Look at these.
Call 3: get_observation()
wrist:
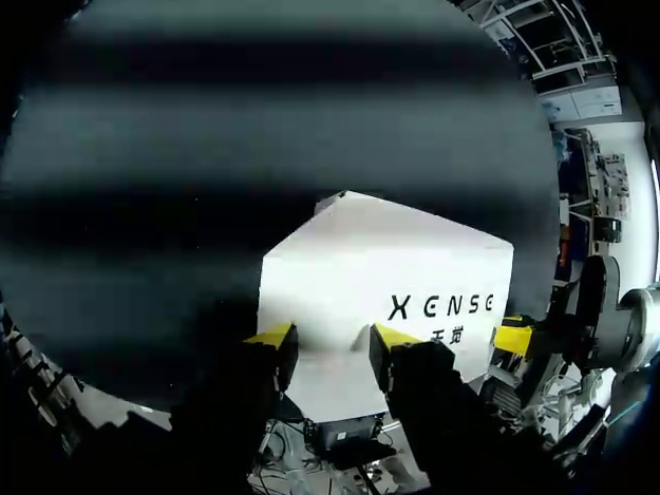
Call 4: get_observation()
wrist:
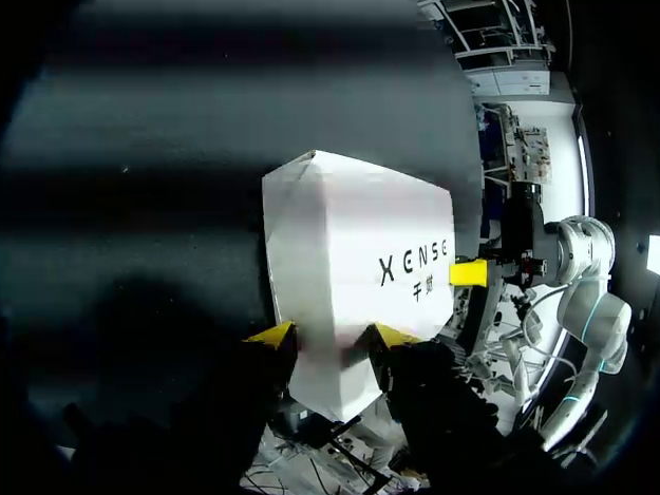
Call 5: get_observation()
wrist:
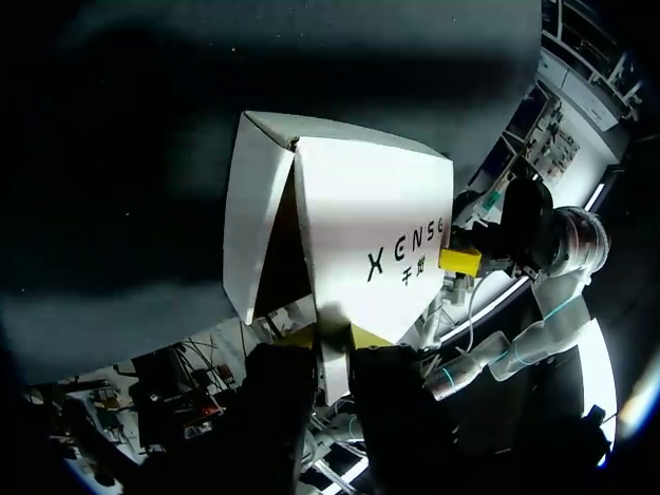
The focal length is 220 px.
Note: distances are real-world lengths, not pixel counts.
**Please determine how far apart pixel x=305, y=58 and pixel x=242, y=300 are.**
approx. 5.7 inches

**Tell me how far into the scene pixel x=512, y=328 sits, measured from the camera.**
approx. 131.2 inches

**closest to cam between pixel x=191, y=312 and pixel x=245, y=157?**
pixel x=245, y=157

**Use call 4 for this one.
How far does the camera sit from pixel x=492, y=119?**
approx. 113.1 inches

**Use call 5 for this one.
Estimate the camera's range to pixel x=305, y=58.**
approx. 3.0 inches

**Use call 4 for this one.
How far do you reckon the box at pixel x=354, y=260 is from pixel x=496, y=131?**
approx. 186.0 inches

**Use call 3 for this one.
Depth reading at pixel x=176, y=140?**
approx. 4.3 inches

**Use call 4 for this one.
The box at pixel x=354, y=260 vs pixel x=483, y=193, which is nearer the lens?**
the box at pixel x=354, y=260

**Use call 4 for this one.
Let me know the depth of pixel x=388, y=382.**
approx. 2.8 inches

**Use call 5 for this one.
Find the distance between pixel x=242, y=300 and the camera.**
approx. 5.4 inches

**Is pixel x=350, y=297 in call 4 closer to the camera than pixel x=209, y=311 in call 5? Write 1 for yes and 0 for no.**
1

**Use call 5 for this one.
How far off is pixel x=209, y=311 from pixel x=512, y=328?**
approx. 211.2 inches

